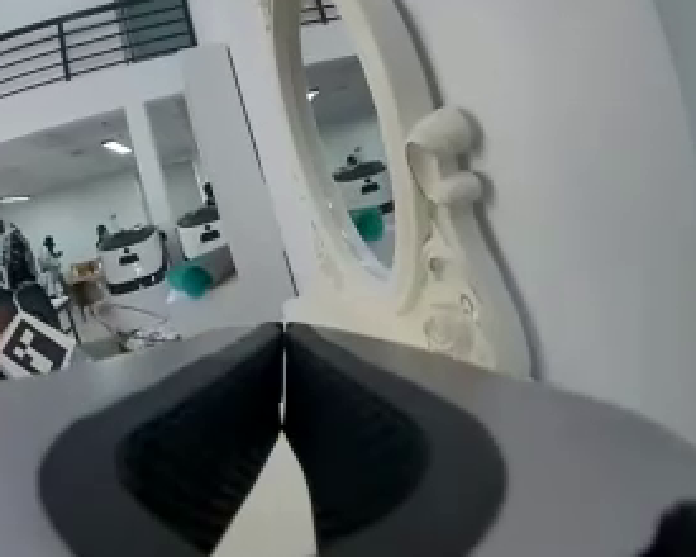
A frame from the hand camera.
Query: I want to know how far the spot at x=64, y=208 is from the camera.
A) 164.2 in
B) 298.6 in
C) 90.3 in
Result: A
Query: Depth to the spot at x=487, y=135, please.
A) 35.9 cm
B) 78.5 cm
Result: A
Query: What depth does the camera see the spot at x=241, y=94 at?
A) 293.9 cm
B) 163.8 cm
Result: B
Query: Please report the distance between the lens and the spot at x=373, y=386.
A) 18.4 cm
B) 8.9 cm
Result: B
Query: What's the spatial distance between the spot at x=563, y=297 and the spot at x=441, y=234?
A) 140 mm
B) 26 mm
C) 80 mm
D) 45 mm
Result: A
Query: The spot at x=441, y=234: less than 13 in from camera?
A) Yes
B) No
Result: B
